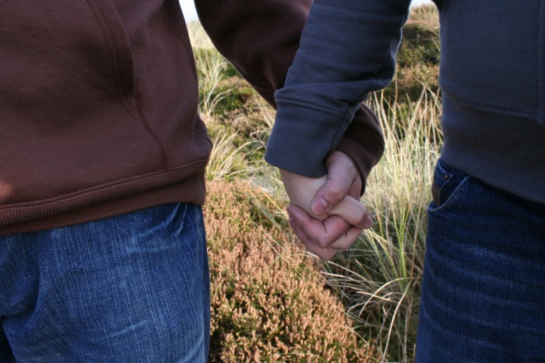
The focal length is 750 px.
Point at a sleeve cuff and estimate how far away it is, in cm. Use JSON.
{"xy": [303, 139], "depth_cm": 78.4}
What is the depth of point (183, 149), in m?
0.784
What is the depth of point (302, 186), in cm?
81.6
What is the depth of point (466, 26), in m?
0.705
